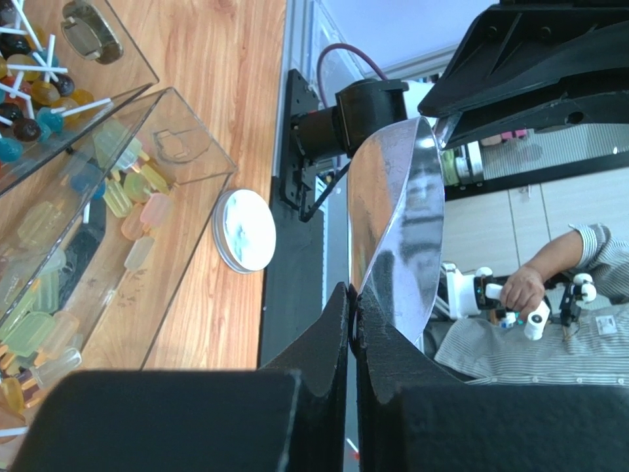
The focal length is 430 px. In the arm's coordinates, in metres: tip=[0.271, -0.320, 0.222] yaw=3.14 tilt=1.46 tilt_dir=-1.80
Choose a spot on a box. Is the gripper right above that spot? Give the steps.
Box: at (83, 305)
Where the gripper would land: (27, 342)
Error right in the image ≈ 0.031 m
Error up in the image ≈ 0.031 m
Image right, in the arm's axes = (cos(yaw), sin(yaw)) = (cos(3.14), sin(3.14)) = (-1.000, 0.002)
Image up, in the arm's axes = (-sin(yaw), cos(yaw)) = (-0.002, -1.000)
Move = error right × image right + error up × image up = 0.031 × (-1.000, 0.002) + 0.031 × (-0.002, -1.000) = (-0.031, -0.031) m
New position = tip + move = (0.271, -0.320) + (-0.031, -0.031) = (0.240, -0.351) m
Length of the move = √((-0.031)² + (-0.031)²) = 0.044 m
Lined up (within 0.02 m)? 0.044 ≥ 0.02, so no
